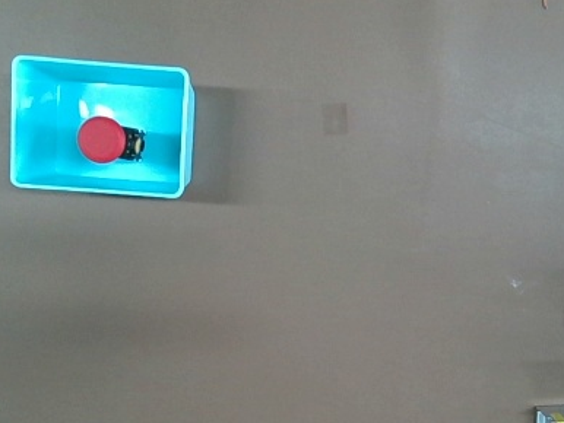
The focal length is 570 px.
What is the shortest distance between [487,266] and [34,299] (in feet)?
1.476

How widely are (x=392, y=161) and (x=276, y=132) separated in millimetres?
115

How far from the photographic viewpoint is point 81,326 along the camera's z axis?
56.8 centimetres

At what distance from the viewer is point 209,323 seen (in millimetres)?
566

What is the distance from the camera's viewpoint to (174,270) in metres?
0.562

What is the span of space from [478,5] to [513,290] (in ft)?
0.929

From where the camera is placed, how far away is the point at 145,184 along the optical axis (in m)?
0.536

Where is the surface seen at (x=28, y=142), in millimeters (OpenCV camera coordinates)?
(-219, -60, 506)

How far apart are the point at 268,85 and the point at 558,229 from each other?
0.322 meters

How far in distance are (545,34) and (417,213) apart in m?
0.213

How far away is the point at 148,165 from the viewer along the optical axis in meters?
0.553

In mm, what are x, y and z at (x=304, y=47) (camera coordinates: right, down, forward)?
(22, -156, 542)

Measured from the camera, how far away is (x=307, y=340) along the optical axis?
0.565 m

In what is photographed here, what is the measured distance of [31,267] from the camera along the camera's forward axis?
564 mm

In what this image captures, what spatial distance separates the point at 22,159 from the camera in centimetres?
49.7

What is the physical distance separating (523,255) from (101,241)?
1.373 ft

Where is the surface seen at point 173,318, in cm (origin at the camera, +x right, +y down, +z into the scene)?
(-10.7, 10.7, 56.6)

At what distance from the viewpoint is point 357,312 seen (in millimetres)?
562
